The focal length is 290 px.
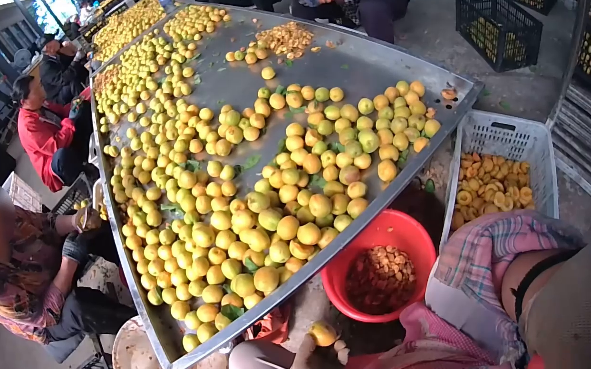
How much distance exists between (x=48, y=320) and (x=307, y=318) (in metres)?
0.83

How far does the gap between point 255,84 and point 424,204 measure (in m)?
0.80

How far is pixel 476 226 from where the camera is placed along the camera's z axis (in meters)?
0.26

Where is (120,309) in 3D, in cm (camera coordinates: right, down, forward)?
(-55.6, 42.7, 76.6)

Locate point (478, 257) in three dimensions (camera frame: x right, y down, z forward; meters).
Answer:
(0.193, 0.079, 0.256)

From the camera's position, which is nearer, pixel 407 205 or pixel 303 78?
pixel 303 78

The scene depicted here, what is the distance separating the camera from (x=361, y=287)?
2.861 feet

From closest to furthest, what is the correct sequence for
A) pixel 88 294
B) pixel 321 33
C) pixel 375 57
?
pixel 88 294, pixel 375 57, pixel 321 33

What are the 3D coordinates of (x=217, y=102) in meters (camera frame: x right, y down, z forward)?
(-0.287, -0.301, 1.019)

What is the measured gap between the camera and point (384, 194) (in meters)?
0.58

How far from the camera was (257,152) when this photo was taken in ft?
2.79

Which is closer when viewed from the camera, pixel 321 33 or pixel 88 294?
pixel 88 294

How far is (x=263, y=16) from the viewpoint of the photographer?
4.231 ft

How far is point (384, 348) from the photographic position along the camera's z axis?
0.84 meters

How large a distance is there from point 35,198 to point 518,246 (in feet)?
6.67

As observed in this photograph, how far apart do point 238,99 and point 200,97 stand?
0.633ft

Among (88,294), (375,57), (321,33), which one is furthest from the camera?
(321,33)

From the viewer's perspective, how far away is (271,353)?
546 millimetres

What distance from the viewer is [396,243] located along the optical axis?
0.90m

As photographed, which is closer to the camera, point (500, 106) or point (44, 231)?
point (44, 231)

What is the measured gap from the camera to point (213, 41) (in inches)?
53.56

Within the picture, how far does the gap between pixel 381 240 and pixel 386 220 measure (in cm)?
13.9

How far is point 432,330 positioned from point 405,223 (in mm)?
330
